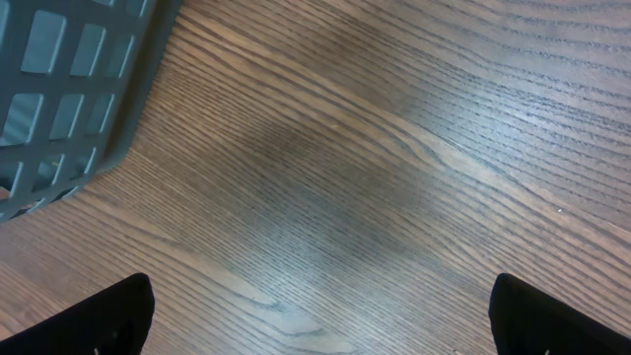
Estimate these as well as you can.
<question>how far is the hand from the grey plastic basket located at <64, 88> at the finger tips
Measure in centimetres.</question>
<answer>The fingertips are 16.1 cm from the grey plastic basket located at <64, 88>.</answer>
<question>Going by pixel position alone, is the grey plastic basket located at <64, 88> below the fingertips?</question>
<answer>No.</answer>
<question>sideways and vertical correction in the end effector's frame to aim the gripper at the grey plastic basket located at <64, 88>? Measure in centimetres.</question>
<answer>To line the gripper up with the grey plastic basket located at <64, 88> in its own frame, it should move 12.5 cm to the left and 4.3 cm up.</answer>
